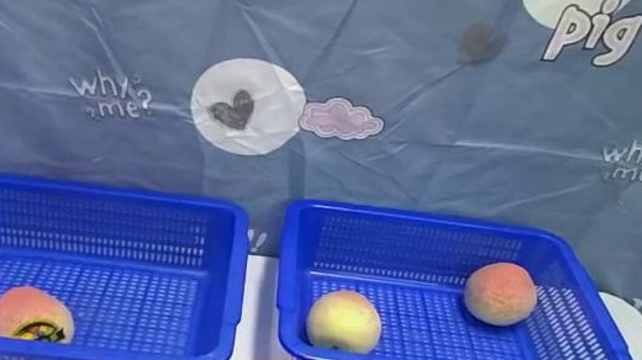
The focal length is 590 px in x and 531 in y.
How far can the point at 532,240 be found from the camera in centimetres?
76.1

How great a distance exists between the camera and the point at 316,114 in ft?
2.191

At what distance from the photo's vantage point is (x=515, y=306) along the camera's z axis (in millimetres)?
710

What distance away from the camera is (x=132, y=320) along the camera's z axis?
0.637m

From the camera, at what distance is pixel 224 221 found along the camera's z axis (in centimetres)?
69.7

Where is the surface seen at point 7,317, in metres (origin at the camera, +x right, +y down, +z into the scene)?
(-0.292, 0.142, 0.515)

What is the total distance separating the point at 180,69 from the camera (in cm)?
61.3

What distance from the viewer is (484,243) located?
759 mm

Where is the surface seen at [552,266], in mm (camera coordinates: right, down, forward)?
(275, 117, 737)

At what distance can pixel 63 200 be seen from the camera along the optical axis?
66.8 centimetres

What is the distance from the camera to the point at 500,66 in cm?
65.4

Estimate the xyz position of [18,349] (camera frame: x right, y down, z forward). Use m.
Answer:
(-0.257, 0.160, 0.469)
